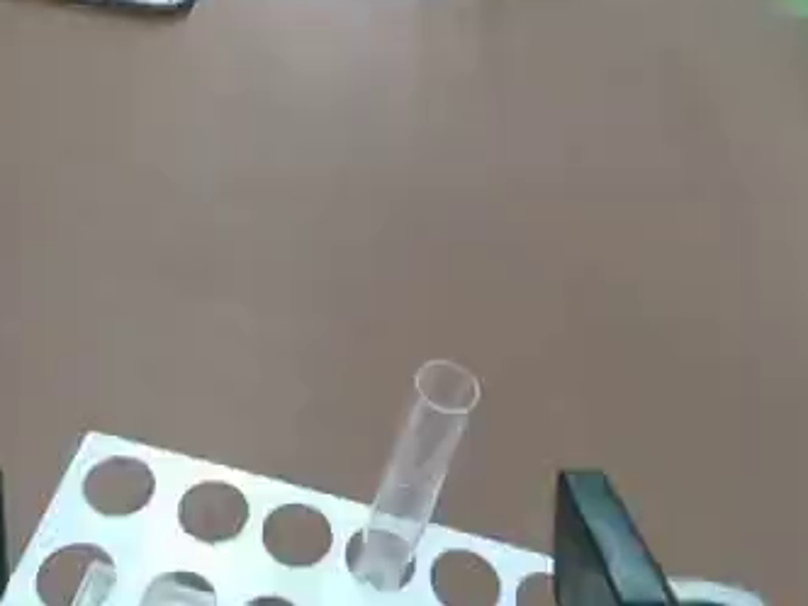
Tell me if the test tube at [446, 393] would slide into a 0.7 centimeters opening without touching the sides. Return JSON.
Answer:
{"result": false}
